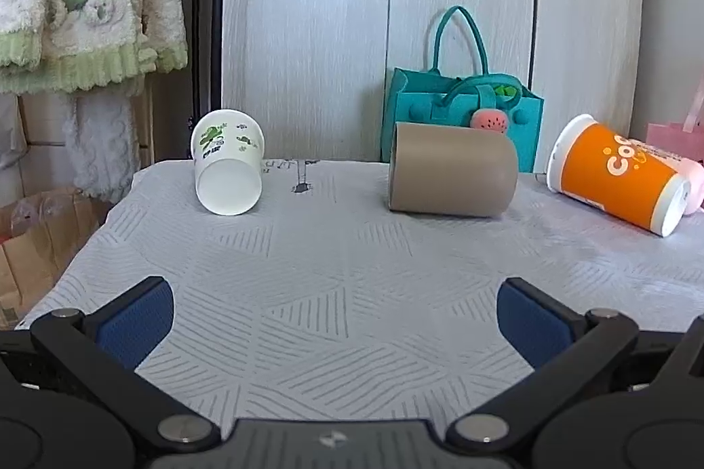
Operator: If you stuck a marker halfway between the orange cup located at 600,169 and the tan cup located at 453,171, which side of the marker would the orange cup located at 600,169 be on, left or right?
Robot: right
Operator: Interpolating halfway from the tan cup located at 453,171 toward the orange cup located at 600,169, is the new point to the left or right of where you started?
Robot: right
